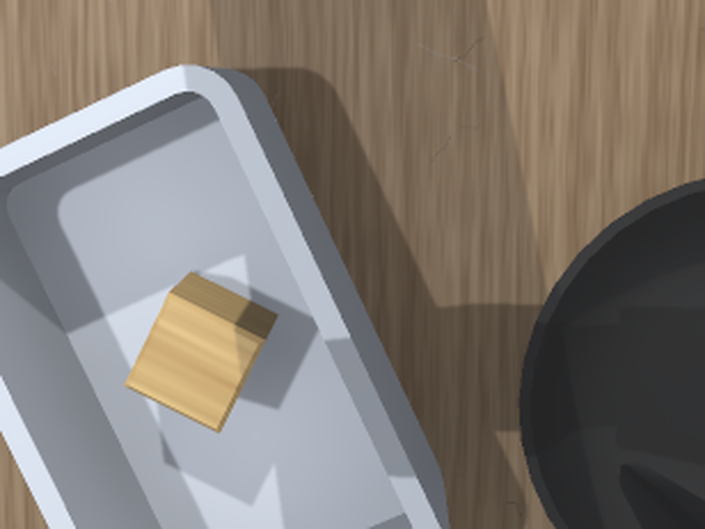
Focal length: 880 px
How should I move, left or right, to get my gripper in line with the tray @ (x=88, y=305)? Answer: Left, no doubt.
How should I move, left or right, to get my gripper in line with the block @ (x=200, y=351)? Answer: Left, no doubt.
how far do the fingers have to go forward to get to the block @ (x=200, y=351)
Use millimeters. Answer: That'd be 92 mm.
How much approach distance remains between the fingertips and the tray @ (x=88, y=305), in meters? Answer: 0.122 m.
